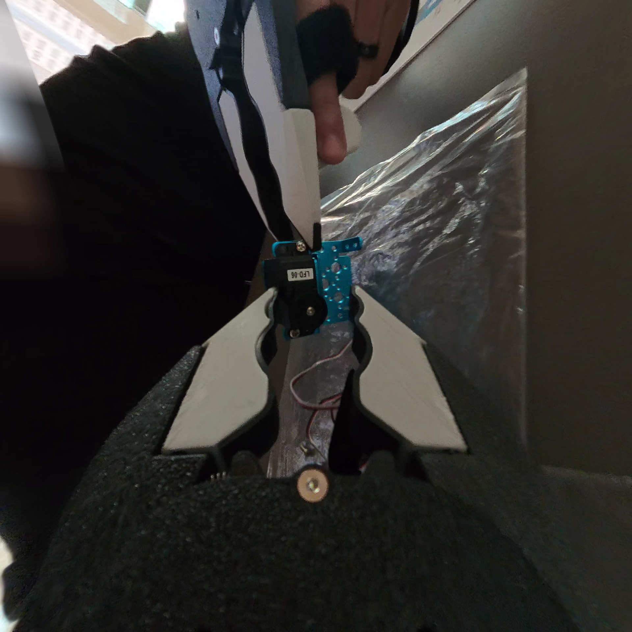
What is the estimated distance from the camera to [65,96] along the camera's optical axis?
289mm

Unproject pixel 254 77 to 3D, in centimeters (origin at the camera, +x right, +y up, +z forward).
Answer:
(-2.9, 11.2, 12.4)

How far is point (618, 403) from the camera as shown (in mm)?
89

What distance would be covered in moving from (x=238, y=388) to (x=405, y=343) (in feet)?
0.188

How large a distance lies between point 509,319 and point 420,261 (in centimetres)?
6.1

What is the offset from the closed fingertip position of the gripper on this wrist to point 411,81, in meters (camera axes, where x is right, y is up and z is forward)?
(0.078, 0.174, 0.062)

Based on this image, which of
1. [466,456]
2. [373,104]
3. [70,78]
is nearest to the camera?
[466,456]

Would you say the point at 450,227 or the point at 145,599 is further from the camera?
the point at 450,227

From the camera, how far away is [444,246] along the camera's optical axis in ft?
0.505

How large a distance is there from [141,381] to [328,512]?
323 millimetres

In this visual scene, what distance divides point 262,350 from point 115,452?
48mm

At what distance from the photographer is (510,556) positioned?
4.3 centimetres

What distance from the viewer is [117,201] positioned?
11.85 inches

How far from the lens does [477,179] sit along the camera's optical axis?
148 mm

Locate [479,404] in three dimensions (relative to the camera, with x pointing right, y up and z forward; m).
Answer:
(0.044, -0.024, 0.072)

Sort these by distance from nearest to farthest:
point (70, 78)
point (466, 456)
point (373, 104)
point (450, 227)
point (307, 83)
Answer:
point (466, 456)
point (307, 83)
point (450, 227)
point (373, 104)
point (70, 78)

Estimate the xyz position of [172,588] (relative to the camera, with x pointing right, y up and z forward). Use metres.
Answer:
(-0.021, -0.041, 0.040)

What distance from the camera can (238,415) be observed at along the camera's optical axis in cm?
6.9

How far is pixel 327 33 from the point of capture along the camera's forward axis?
11.4 centimetres

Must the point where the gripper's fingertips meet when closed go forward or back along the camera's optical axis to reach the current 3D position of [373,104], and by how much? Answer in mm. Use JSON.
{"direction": "forward", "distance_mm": 95}

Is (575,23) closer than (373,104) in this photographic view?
Yes

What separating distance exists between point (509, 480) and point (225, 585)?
57 mm

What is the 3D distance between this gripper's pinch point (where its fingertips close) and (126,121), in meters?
0.347

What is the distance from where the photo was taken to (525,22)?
0.493 ft

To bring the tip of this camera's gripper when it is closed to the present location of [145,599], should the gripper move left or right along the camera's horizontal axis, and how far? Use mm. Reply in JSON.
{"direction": "left", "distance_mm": 24}

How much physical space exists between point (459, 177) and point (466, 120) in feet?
0.131

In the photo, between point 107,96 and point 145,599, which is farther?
point 107,96
